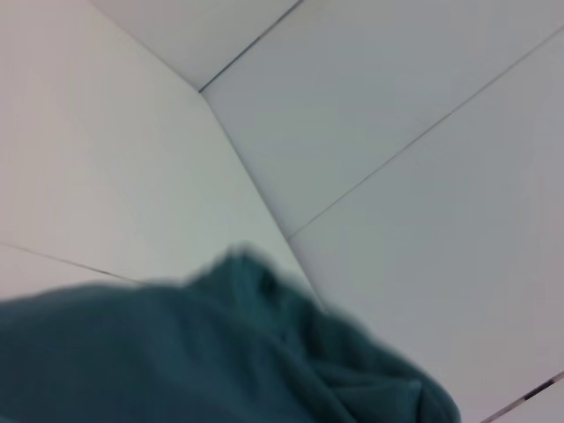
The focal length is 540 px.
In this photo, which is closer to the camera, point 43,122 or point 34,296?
point 34,296

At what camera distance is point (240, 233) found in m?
0.708

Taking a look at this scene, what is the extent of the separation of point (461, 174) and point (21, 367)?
657mm

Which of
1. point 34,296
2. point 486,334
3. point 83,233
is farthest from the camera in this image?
point 486,334

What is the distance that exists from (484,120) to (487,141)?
3.4 centimetres

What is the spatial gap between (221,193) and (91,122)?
242 millimetres

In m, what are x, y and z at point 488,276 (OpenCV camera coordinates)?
(0.285, 0.081, 0.724)

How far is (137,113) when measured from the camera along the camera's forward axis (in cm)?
68.0

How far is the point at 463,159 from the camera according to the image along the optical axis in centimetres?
78.3

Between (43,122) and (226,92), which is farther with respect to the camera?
(226,92)

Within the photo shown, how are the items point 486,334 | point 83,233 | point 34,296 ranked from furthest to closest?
point 486,334 → point 83,233 → point 34,296

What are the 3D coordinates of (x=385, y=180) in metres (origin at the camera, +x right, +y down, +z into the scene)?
(0.170, -0.055, 0.833)

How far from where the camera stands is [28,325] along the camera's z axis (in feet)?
0.953

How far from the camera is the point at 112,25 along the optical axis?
845 millimetres

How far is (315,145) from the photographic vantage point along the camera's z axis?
911 millimetres

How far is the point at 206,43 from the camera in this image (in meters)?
0.990

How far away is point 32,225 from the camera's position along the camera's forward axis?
362mm

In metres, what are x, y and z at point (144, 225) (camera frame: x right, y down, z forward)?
(-0.121, 0.009, 0.498)

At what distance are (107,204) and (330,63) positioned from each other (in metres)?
0.589

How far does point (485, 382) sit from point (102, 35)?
2.293 feet

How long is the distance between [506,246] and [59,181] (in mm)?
568

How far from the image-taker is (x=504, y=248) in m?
0.724

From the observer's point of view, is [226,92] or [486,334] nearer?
[486,334]
